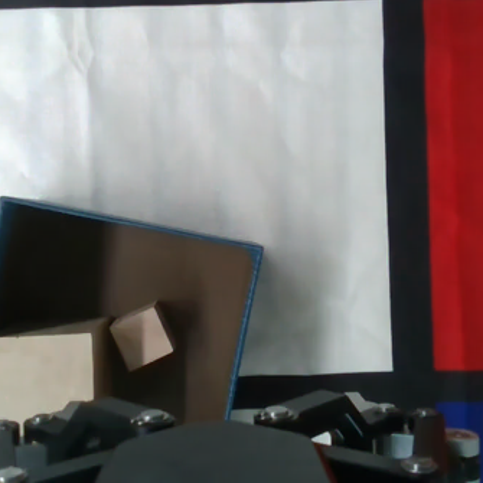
(1) Would you mind estimating how wide the small tan cube located at (140,330) is?
a. 5.1 cm b. 8.4 cm c. 3.1 cm
Solution: c
